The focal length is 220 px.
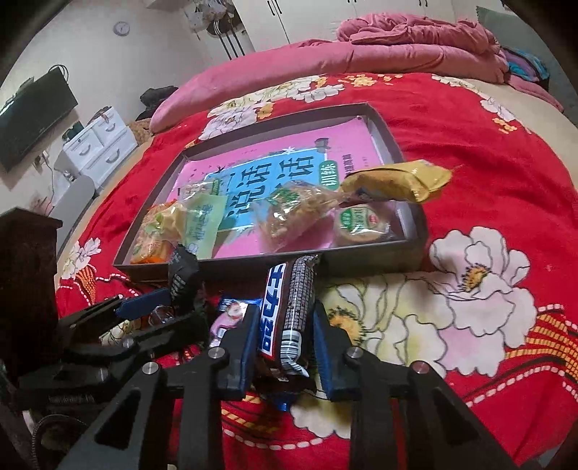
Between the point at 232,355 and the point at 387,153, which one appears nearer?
the point at 232,355

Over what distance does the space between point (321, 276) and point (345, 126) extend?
0.21 metres

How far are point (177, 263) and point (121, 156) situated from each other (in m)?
1.65

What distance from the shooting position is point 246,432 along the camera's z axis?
102 mm

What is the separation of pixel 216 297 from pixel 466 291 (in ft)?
0.59

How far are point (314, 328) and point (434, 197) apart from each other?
0.09 m

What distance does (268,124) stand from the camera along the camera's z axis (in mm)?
278

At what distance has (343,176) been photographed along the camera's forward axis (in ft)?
0.66

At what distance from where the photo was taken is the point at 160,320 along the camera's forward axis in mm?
152

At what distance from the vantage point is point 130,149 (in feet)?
3.96

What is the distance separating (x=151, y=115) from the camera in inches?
57.67

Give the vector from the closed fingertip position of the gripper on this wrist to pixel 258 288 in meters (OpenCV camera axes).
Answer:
(-0.022, -0.011, 0.032)

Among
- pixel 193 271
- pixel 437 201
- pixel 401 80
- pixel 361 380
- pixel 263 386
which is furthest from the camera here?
pixel 401 80

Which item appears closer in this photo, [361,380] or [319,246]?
[361,380]

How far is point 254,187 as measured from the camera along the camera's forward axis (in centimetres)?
23.3

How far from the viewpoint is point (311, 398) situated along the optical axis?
0.349ft

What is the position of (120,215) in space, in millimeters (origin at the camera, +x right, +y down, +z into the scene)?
(-311, -71, 327)

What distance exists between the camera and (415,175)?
0.307 feet

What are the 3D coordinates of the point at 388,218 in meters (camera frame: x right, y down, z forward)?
(0.064, -0.022, 0.128)

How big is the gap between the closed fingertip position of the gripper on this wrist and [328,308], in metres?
0.03

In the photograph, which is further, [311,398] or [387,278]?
[387,278]

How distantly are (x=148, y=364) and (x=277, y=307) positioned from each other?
65 mm

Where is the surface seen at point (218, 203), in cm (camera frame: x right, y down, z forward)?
(-6.5, -4.8, 20.4)

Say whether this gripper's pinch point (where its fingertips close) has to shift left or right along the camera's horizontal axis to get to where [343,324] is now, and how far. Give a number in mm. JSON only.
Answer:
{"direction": "right", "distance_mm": 33}

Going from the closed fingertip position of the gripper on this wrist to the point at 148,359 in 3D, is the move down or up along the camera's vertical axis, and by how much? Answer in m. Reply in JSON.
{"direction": "down", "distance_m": 0.020}

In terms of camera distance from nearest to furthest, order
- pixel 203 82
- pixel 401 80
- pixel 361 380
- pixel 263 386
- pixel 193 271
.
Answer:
1. pixel 361 380
2. pixel 263 386
3. pixel 193 271
4. pixel 401 80
5. pixel 203 82

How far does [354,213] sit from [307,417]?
130 millimetres
